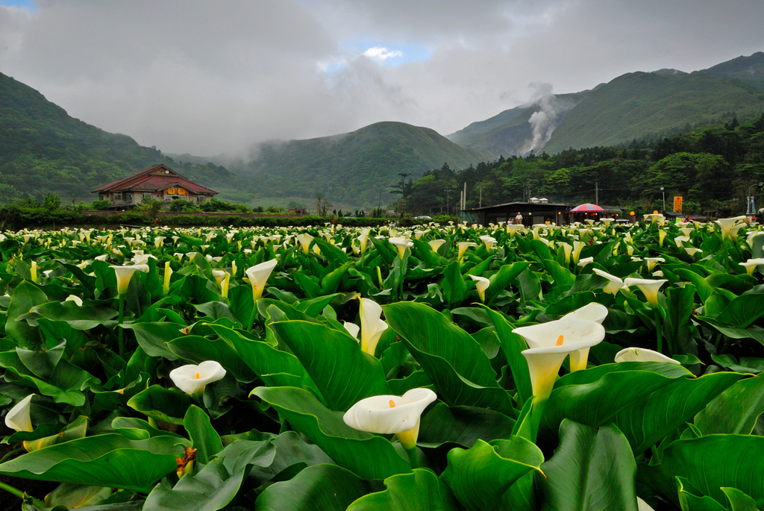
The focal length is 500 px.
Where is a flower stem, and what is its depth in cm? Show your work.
Location: (119, 326)
Edge pixels: (121, 295), (121, 357)
Apparent size = 357 - 295 = 62 px
Actual size: about 21.0 cm
Depth = focal length * actual size / apparent size = 500 * 21.0 / 62 = 169.4 cm
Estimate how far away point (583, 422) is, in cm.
150.2
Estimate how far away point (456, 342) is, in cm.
153.5
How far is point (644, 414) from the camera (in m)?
1.498
